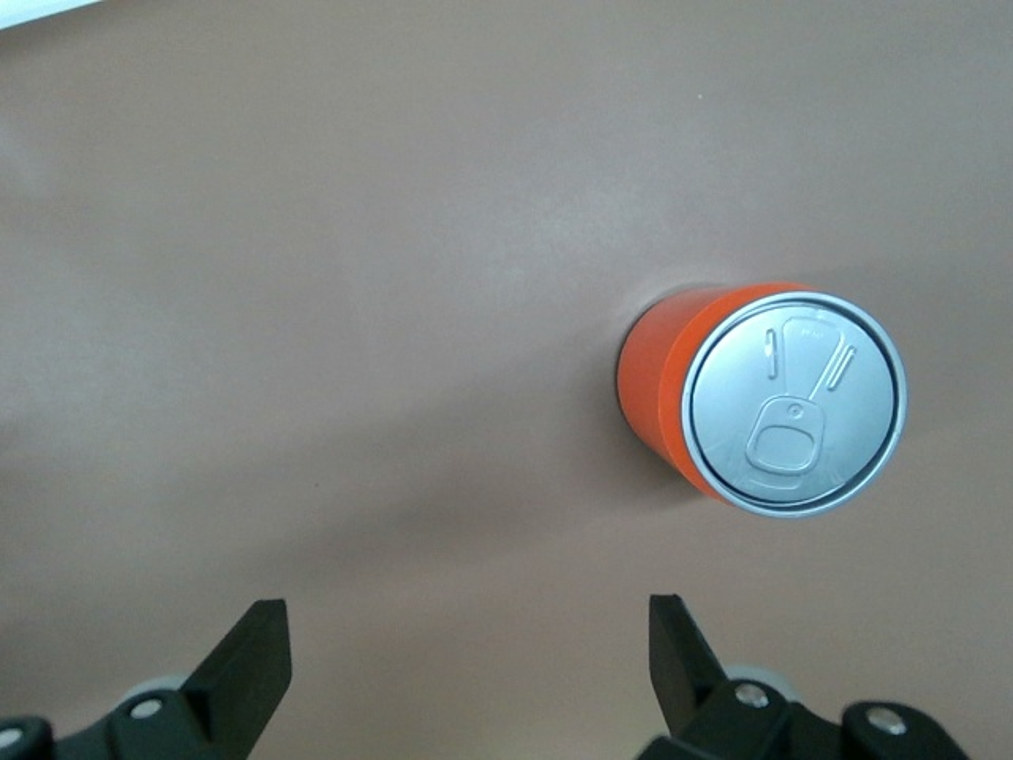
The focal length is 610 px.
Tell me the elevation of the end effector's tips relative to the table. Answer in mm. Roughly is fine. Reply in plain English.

I'd estimate 476 millimetres.

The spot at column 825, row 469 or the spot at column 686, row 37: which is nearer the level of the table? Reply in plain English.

It's the spot at column 686, row 37.

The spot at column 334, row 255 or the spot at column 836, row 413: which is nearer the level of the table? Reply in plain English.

The spot at column 334, row 255 is lower.

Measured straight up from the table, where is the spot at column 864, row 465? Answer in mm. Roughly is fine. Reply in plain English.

It's 194 millimetres up.

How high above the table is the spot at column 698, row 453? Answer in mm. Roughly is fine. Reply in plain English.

It's 196 millimetres up.

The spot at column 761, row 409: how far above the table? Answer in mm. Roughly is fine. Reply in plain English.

It's 196 millimetres up.

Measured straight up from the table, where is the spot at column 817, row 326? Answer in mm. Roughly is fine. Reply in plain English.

Its height is 194 millimetres.

